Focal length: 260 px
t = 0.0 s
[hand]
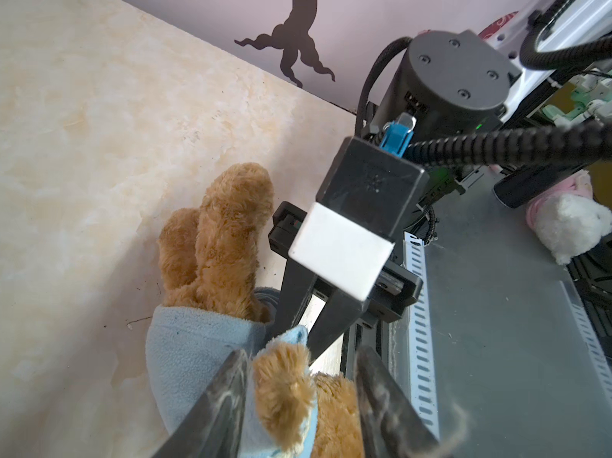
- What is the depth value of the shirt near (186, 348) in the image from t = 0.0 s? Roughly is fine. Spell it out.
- Sixteen centimetres.
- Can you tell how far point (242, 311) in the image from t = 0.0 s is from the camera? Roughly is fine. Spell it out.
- Seventeen centimetres.
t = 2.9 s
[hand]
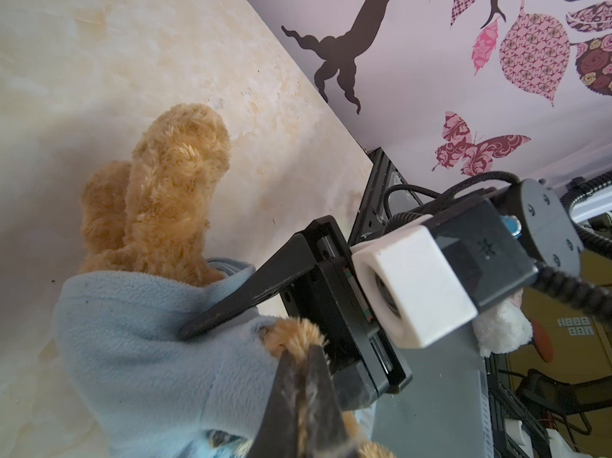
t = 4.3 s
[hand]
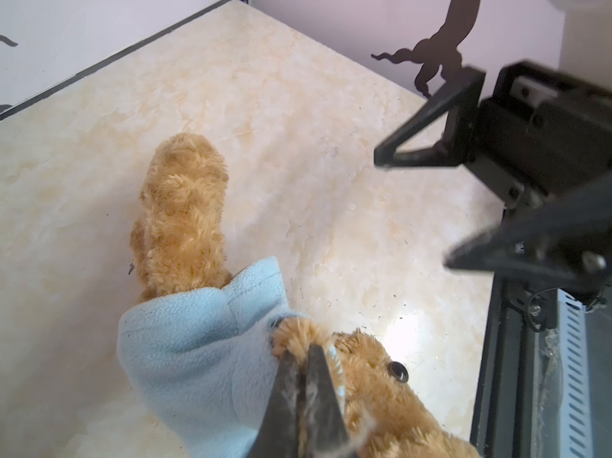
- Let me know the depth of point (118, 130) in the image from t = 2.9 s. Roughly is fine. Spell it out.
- Twenty-six centimetres.
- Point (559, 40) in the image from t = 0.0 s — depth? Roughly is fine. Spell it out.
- Nineteen centimetres.
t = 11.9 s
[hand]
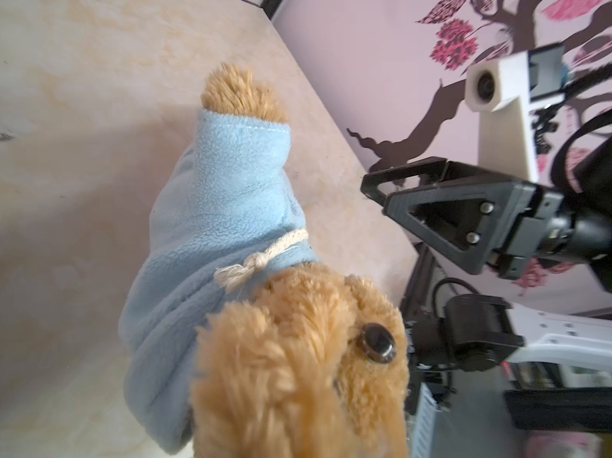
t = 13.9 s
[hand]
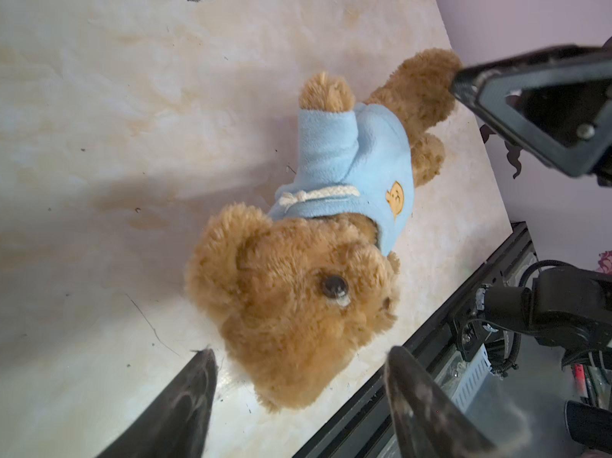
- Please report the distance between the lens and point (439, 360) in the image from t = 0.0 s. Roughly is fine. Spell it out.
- Thirty-six centimetres.
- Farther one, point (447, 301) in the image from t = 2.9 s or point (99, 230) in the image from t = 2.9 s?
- Point (99, 230) in the image from t = 2.9 s.
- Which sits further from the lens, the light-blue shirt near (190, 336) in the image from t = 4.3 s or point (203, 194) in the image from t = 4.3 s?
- Point (203, 194) in the image from t = 4.3 s.
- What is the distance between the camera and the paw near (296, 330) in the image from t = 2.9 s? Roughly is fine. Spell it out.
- Ten centimetres.
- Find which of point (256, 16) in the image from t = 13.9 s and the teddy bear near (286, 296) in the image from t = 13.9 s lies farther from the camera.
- Point (256, 16) in the image from t = 13.9 s.
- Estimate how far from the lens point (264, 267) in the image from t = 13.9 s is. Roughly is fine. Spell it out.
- Fourteen centimetres.
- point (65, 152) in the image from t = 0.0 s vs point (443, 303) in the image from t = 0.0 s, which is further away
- Point (443, 303) in the image from t = 0.0 s.
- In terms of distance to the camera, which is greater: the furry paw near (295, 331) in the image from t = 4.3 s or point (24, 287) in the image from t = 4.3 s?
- Point (24, 287) in the image from t = 4.3 s.
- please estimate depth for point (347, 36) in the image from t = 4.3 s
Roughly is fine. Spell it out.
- Sixty-one centimetres.
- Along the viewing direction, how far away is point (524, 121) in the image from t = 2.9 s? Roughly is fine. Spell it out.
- Fifty-three centimetres.
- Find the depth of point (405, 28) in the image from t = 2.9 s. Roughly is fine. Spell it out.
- Fifty centimetres.
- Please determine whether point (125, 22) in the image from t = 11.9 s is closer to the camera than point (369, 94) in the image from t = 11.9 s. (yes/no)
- Yes.
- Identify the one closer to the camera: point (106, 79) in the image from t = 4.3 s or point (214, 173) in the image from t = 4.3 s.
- Point (214, 173) in the image from t = 4.3 s.
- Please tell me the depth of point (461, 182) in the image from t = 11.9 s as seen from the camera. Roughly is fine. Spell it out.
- Seventeen centimetres.
